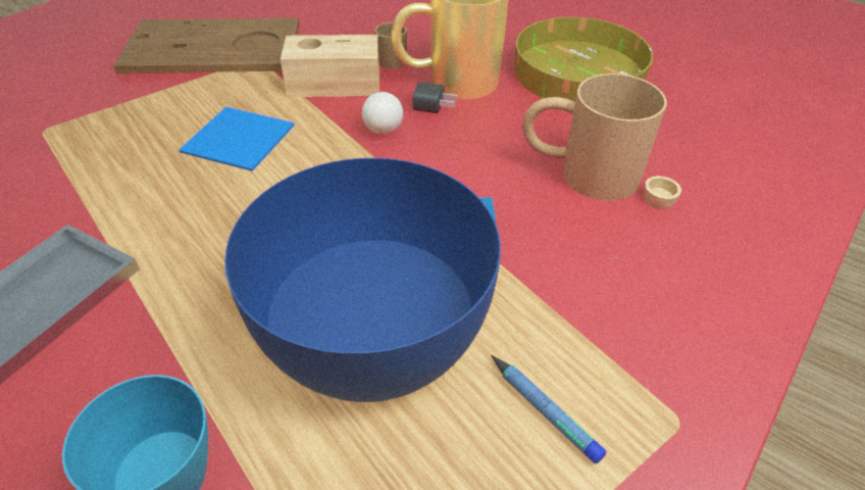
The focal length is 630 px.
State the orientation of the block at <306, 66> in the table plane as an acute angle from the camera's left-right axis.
3 deg

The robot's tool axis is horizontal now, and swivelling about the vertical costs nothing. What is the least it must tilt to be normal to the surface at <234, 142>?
90 deg

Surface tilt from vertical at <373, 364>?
2 deg

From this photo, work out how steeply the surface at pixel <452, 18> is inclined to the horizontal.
90 deg

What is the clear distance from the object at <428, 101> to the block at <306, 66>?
1.7 inches

